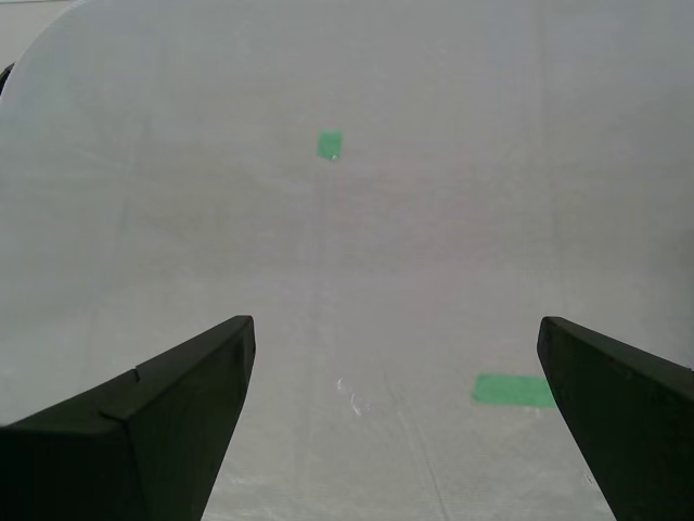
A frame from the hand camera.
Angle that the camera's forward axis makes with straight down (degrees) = 20°
